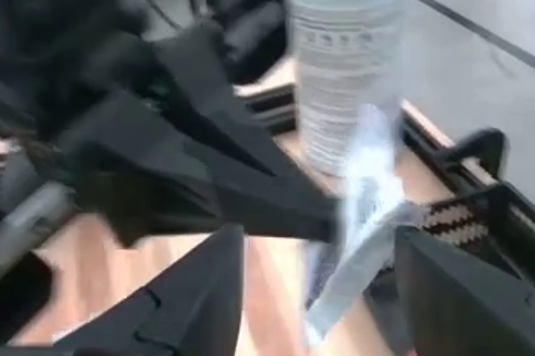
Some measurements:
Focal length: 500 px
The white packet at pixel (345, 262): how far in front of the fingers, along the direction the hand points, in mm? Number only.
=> 18
